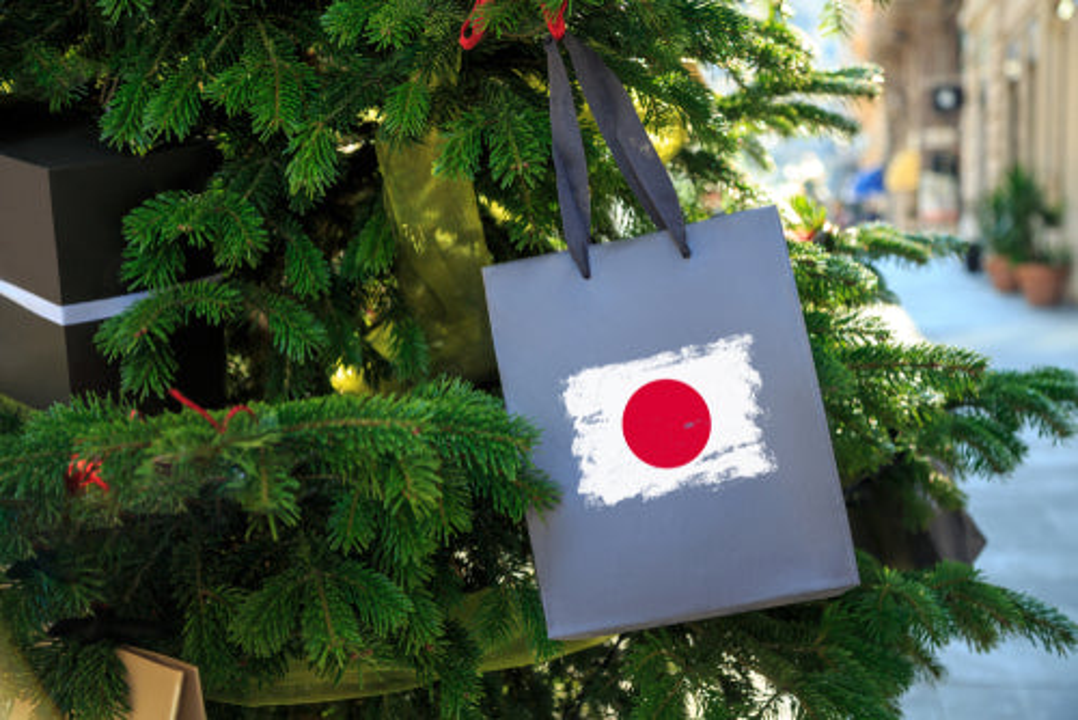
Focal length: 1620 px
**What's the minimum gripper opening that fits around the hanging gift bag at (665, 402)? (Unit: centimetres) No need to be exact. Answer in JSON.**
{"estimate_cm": 21}

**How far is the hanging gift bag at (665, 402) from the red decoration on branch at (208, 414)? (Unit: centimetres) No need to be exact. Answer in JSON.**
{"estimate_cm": 31}

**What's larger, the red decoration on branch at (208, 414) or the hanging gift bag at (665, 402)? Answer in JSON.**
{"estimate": "hanging gift bag"}

